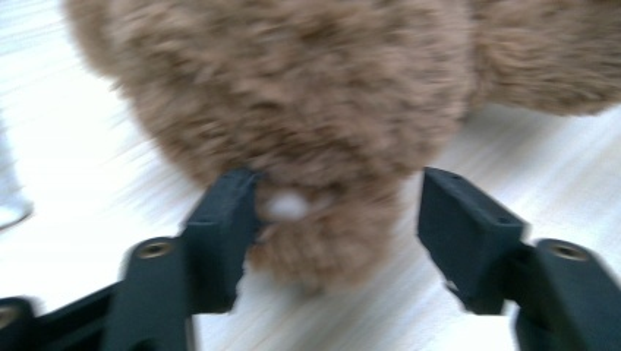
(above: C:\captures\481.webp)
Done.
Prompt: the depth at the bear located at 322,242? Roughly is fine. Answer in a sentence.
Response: It's roughly 9 centimeters from the lens.

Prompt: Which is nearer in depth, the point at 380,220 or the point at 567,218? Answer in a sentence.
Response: The point at 380,220 is closer to the camera.

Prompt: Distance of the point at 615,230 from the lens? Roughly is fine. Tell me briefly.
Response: Roughly 15 centimeters from the viewpoint.

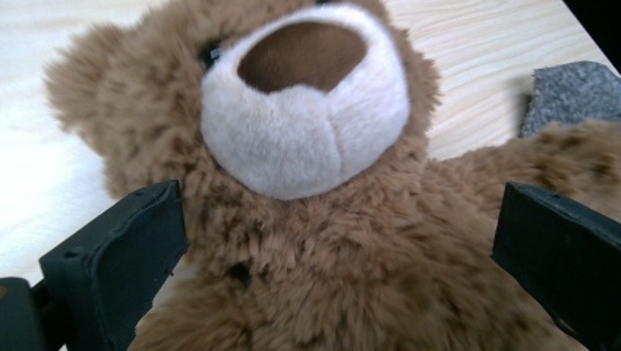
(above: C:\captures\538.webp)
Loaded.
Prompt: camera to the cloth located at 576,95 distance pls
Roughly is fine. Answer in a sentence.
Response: The depth is 25 centimeters.

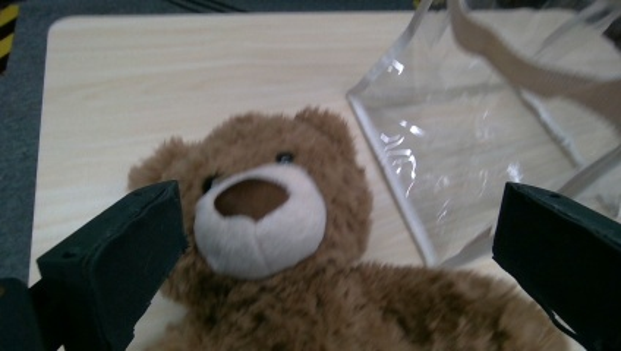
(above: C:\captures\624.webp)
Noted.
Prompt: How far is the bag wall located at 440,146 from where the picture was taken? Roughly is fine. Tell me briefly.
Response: 34 centimeters.

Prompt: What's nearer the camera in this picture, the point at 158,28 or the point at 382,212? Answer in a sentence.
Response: The point at 382,212 is nearer.

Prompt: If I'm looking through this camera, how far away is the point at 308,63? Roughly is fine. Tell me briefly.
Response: 37 centimeters from the camera.

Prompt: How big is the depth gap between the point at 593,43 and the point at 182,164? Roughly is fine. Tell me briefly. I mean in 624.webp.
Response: Estimated 35 centimeters.

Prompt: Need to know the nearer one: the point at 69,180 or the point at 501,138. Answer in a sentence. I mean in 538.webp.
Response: The point at 69,180 is nearer the lens.

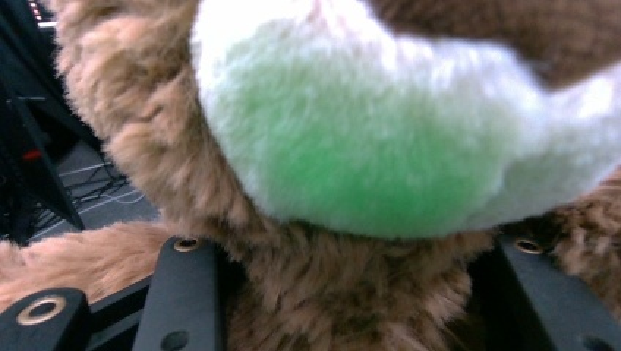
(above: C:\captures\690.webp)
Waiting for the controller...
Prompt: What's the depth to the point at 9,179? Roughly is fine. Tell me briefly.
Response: Estimated at 147 centimeters.

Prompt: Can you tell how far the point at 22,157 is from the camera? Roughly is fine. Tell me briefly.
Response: Roughly 139 centimeters from the viewpoint.

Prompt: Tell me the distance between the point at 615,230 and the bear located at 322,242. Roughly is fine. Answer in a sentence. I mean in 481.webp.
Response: The distance is about 15 centimeters.

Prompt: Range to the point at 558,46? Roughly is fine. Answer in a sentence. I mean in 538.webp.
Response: It's about 32 centimeters away.

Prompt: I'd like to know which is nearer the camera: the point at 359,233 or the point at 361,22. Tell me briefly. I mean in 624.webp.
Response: The point at 359,233.

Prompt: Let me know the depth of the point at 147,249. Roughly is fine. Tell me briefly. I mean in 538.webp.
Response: 7 centimeters or so.

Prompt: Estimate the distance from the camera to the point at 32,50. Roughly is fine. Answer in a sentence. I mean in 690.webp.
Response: It's 138 centimeters away.

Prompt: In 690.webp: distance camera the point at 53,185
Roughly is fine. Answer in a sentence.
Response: The depth is 142 centimeters.

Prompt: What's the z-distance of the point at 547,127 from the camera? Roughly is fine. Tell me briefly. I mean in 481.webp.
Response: Roughly 19 centimeters.

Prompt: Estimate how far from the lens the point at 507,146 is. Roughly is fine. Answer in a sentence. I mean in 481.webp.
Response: That's 18 centimeters.

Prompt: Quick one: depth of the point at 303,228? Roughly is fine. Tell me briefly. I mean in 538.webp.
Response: 11 centimeters from the camera.

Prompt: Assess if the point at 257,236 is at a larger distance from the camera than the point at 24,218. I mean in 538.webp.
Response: No

